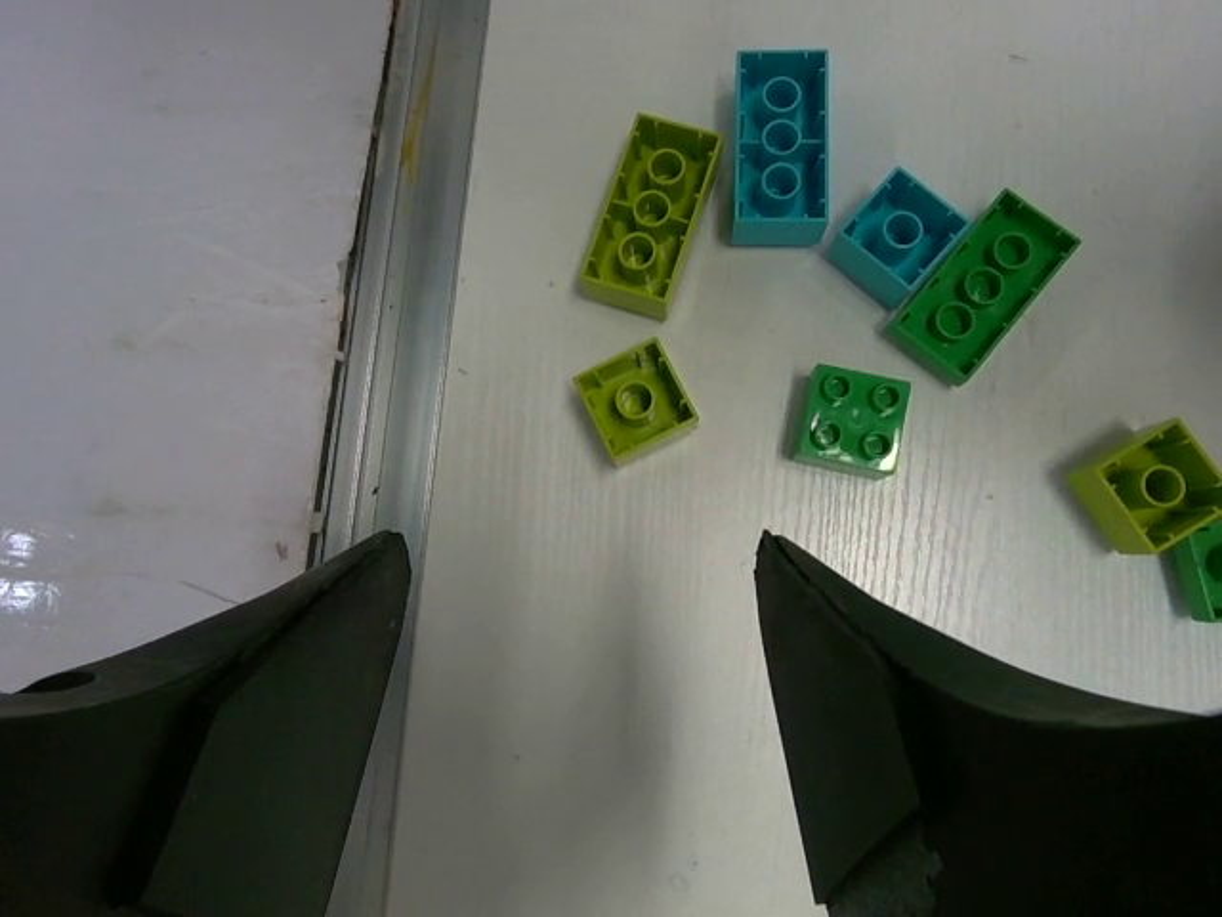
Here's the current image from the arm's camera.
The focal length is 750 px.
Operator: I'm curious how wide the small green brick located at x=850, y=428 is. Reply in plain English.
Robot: For the small green brick located at x=850, y=428, the width is 33 mm.
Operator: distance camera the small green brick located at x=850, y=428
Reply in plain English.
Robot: The small green brick located at x=850, y=428 appears at a camera distance of 245 mm.
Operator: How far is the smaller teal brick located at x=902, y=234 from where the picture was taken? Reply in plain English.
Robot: In camera coordinates, the smaller teal brick located at x=902, y=234 has a depth of 256 mm.
